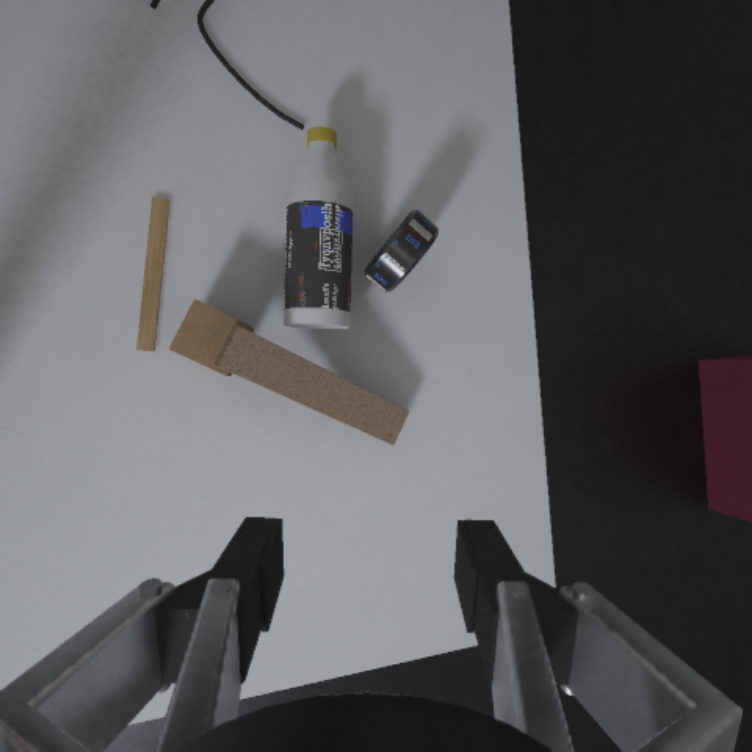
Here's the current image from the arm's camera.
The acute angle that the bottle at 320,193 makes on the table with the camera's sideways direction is 88°.
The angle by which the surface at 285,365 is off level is 16°.
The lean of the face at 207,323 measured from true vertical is 90°.
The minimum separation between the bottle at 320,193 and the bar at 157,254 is 11.8cm.
